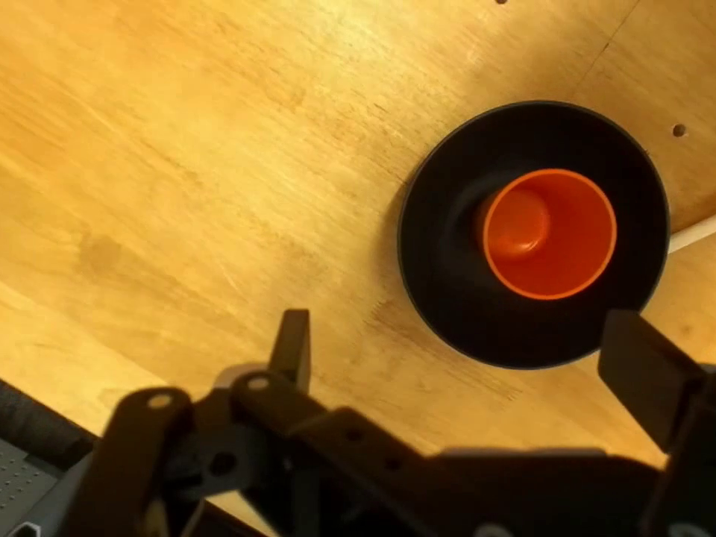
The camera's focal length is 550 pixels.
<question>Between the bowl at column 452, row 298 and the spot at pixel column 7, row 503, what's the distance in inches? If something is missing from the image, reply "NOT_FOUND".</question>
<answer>Best guess: 48.9 inches.</answer>
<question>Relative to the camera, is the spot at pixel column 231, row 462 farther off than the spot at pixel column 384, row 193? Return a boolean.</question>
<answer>False</answer>
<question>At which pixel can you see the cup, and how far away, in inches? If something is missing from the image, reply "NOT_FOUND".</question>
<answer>column 550, row 234, 15.7 inches</answer>
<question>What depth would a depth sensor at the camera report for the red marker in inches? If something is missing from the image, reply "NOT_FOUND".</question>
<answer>NOT_FOUND</answer>
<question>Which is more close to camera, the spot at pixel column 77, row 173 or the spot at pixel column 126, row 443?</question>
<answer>Pretty sure it's the spot at pixel column 126, row 443.</answer>
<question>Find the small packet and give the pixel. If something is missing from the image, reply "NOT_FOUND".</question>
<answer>NOT_FOUND</answer>
